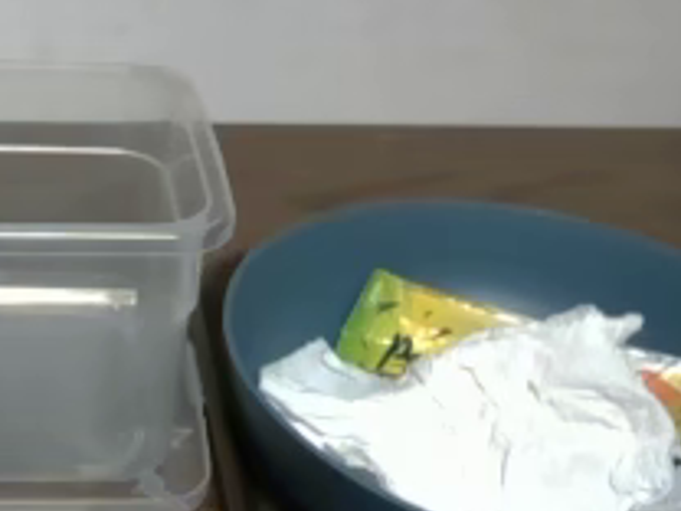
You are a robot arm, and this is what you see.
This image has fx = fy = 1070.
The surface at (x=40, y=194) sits 40.6 centimeters from the camera.
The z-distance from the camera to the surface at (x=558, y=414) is 36.2 centimeters.
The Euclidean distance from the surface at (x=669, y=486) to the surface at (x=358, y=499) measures 10.8 centimeters.
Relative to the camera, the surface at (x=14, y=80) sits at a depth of 38.6 centimeters.
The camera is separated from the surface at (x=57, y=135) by 39.6 centimeters.
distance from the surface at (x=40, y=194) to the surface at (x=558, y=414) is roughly 20.2 centimeters
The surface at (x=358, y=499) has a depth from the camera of 31.0 centimeters.
